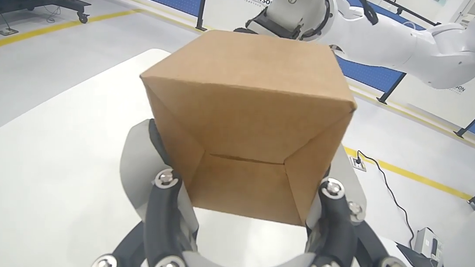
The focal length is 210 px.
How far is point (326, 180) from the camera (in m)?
0.09
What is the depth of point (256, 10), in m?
2.65
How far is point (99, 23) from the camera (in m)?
2.07
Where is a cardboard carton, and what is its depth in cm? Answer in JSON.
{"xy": [253, 115], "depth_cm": 8.6}
